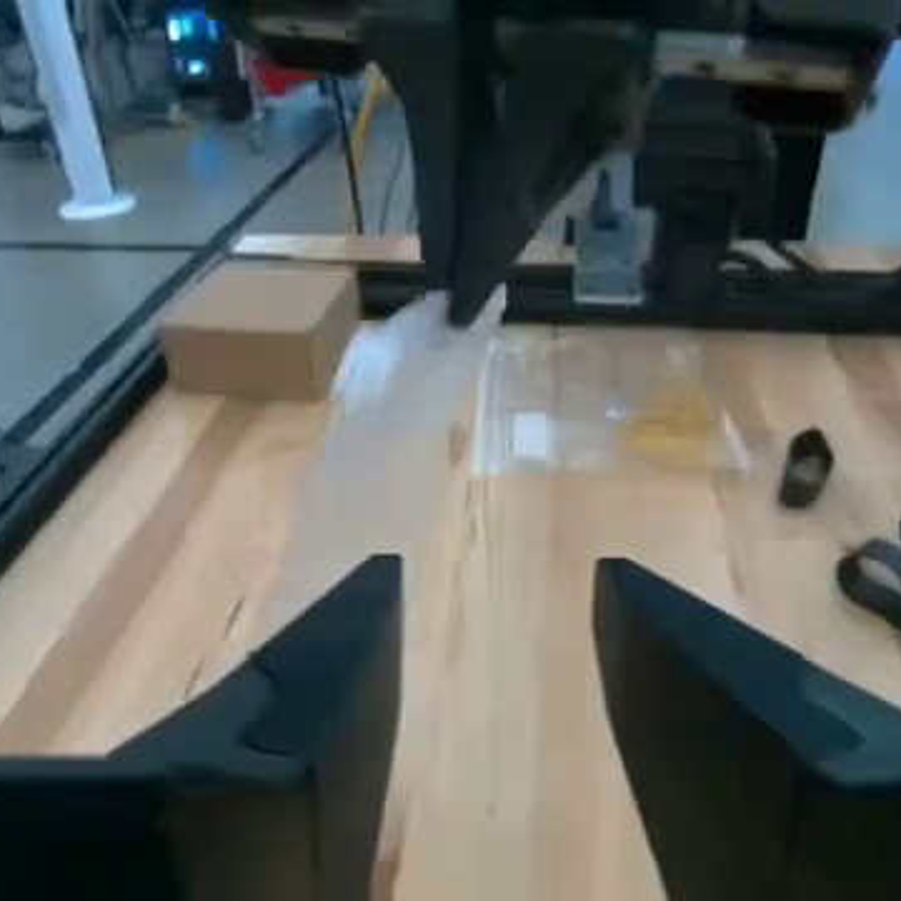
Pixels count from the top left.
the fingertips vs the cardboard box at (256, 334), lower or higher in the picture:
lower
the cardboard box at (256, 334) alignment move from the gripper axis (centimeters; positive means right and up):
[-12, -5]
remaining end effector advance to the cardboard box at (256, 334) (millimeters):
413
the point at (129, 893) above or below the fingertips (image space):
below
